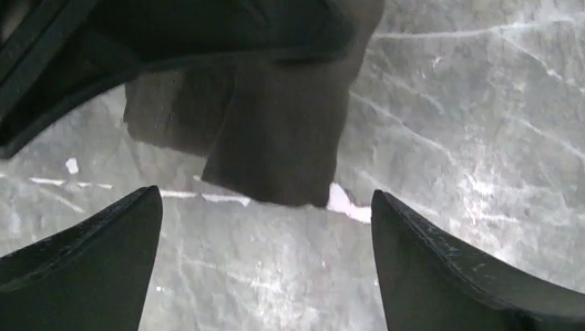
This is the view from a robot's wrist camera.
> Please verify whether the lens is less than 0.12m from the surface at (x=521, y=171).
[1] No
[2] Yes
[1]
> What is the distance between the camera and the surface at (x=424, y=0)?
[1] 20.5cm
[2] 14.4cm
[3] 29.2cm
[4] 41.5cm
[1]
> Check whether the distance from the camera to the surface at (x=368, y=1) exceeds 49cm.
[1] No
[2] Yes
[1]
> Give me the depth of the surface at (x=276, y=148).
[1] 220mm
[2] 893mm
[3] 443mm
[1]
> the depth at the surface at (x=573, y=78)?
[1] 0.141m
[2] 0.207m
[2]
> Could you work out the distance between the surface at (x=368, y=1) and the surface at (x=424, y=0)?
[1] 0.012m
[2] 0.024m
[2]
